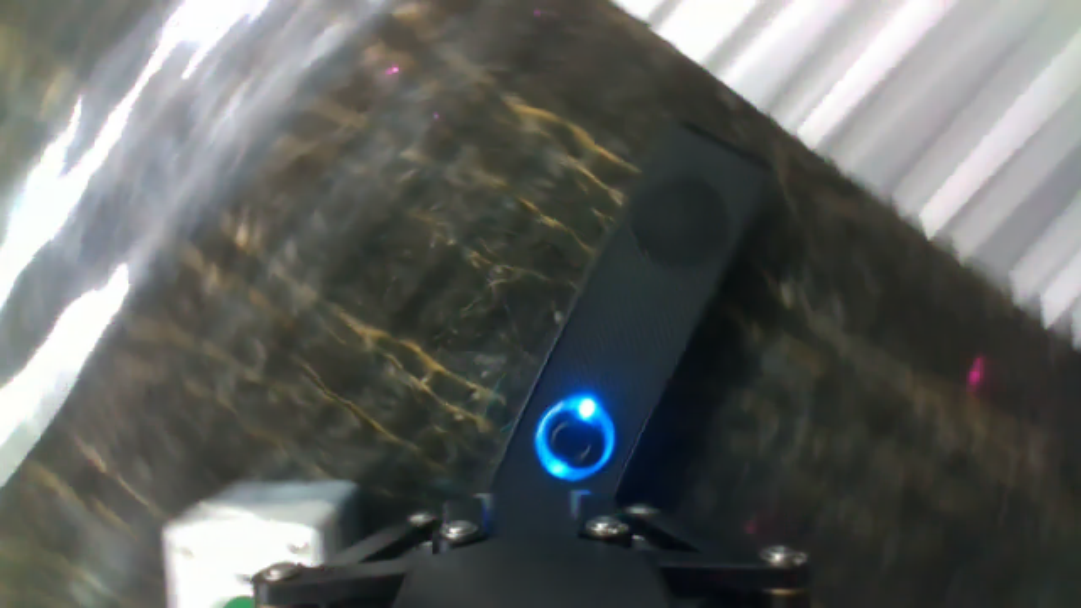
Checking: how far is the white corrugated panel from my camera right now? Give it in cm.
Approx. 39.4 centimetres.
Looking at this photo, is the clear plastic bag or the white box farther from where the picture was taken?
The clear plastic bag.
